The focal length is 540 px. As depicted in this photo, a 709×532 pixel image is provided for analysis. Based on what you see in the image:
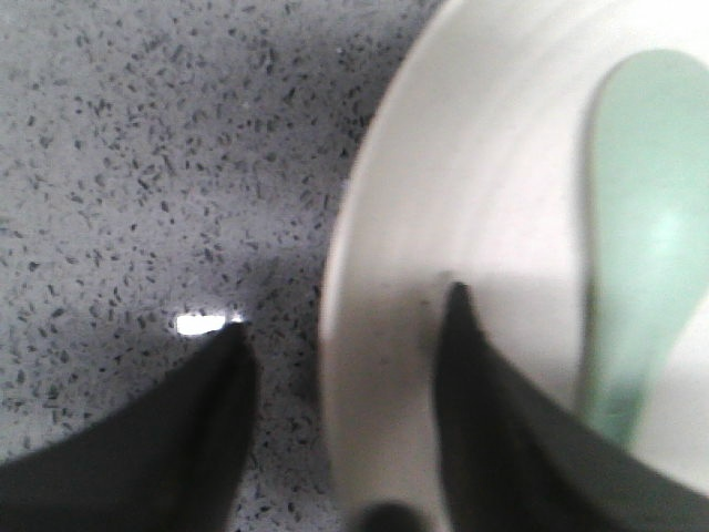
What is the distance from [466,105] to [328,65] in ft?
0.12

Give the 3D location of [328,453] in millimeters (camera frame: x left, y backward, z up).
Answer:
(7, -137, -53)

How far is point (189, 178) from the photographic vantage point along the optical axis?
137mm

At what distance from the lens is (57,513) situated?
2.31 inches

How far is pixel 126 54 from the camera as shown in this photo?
137 millimetres

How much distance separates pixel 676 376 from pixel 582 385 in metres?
0.02

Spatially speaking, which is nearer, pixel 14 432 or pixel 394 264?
pixel 394 264

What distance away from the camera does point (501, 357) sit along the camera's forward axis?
97 millimetres

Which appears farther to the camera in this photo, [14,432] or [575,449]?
[14,432]

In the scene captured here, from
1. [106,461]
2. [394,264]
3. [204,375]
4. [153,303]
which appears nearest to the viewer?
[106,461]

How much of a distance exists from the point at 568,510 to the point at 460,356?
4.2 cm

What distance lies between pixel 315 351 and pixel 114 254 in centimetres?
5.6

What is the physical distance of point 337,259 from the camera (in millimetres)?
112

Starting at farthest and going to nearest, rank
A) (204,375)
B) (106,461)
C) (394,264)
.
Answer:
(394,264) > (204,375) > (106,461)

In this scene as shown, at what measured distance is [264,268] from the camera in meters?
0.14

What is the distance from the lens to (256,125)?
0.14 m

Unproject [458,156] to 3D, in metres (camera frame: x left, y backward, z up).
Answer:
(-0.023, -0.123, 0.019)

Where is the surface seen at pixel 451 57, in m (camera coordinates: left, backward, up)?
(-0.022, -0.127, 0.043)

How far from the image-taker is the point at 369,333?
0.12 metres

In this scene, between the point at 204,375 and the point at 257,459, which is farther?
the point at 257,459

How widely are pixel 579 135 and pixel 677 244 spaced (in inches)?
1.32

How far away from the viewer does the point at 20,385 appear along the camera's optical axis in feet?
0.45

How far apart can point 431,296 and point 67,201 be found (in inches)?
3.68
